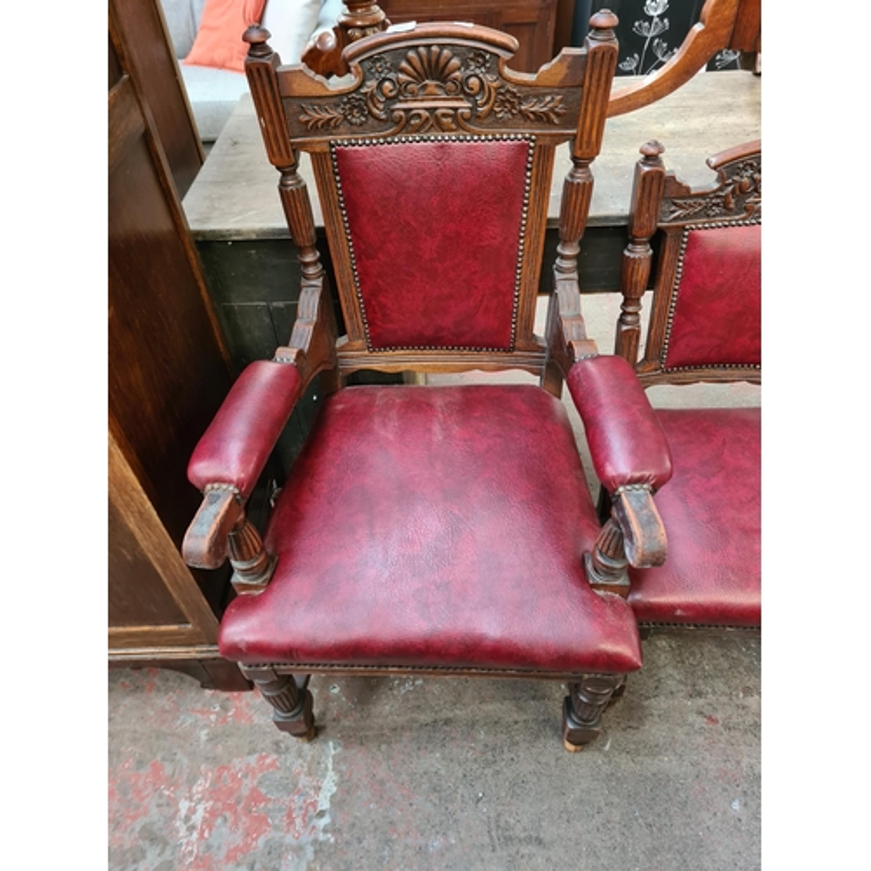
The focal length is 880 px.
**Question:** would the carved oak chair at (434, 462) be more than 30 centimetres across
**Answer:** Yes

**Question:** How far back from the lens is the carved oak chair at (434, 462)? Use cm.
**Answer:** 136 centimetres or so.

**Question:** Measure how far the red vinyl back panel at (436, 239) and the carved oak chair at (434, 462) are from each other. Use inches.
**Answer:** Roughly 13 inches in a straight line.

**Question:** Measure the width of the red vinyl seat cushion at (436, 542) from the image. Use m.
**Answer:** Around 0.46 metres across.

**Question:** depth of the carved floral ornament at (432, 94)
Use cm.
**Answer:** Looks like 122 centimetres.

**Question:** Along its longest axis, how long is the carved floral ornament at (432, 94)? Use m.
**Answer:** 0.35 metres, roughly.

